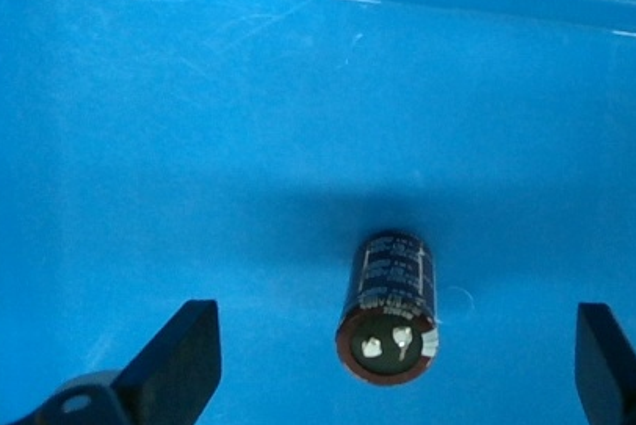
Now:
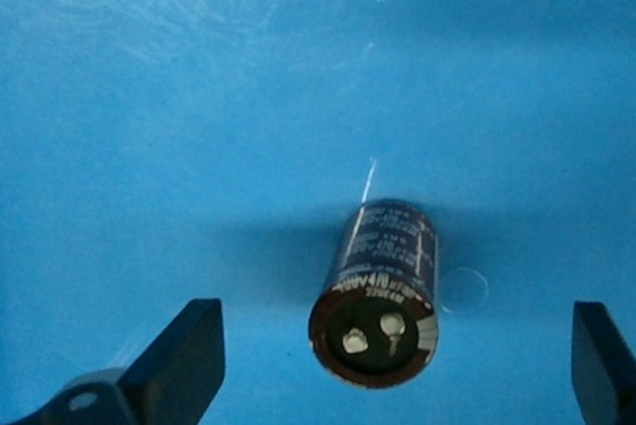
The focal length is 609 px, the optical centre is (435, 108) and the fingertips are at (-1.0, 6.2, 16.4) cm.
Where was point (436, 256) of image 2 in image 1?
[434, 277]
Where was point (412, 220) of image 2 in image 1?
[415, 248]
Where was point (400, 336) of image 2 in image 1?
[408, 345]
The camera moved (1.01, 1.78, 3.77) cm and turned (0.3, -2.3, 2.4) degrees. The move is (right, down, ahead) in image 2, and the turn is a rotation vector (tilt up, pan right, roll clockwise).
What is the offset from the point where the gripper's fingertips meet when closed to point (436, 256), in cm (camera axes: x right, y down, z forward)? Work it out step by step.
In image 1: (434, 277)
Lens distortion: small
Corrected for the turn = (434, 277) rotated by (-0.3, 2.3, -2.4) degrees = (466, 280)
Shift in x = 466 - 436 = 30 px
Pixels from centre = 466 - 435 = 31 px
Depth = (focal length * move right - pixels from centre * move ahead) / shift = (609 * 1.01 - 31 * 3.77) / 30 = (615.09 - 116.87) / 30 = 498.22 / 30 = 16.6 cm
Right of the camera = (x - centre x) * depth / focal length = (436 - 435) * 16.6 / 609 = 0.0 cm
Down from the camera = (y - centre y) * depth / focal length = (256 - 108) * 16.6 / 609 = 4.0 cm
Offset = (right, down, depth) - fingertips = (0.0, 4.0, 16.6) - (-1.0, 6.2, 16.4) = (1.0, -2.2, 0.2) cm
Between the fingers? no
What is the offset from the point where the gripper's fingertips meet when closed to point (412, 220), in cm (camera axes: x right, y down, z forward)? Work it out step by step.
In image 1: (415, 248)
Lens distortion: small
Corrected for the turn = (415, 248) rotated by (-0.3, 2.3, -2.4) degrees = (445, 252)
Shift in x = 445 - 412 = 33 px
Pixels from centre = 445 - 435 = 10 px
Depth = (focal length * move right - pixels from centre * move ahead) / shift = (609 * 1.01 - 10 * 3.77) / 33 = (615.09 - 37.7) / 33 = 577.39 / 33 = 17.5 cm
Right of the camera = (x - centre x) * depth / focal length = (412 - 435) * 17.5 / 609 = -0.7 cm
Down from the camera = (y - centre y) * depth / focal length = (220 - 108) * 17.5 / 609 = 3.2 cm
Offset = (right, down, depth) - fingertips = (-0.7, 3.2, 17.5) - (-1.0, 6.2, 16.4) = (0.3, -3.0, 1.1) cm
Between the fingers? no
